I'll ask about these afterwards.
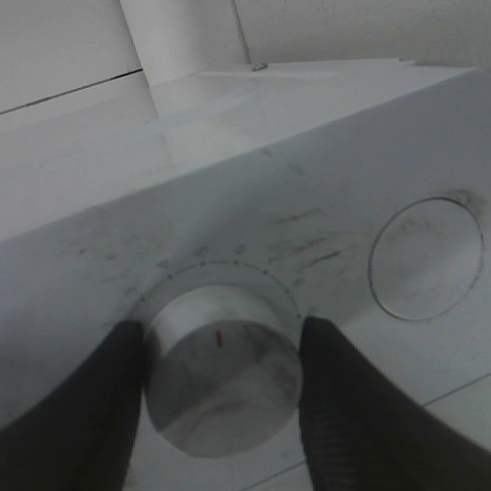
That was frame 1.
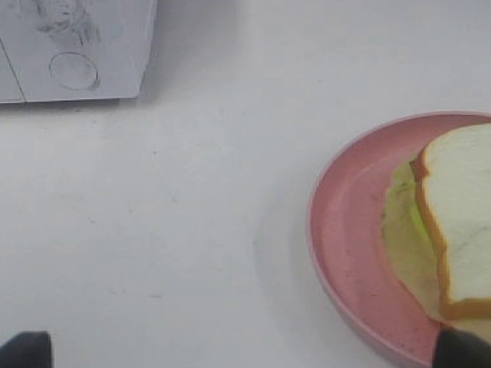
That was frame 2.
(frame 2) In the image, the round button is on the left.
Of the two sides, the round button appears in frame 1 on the right.
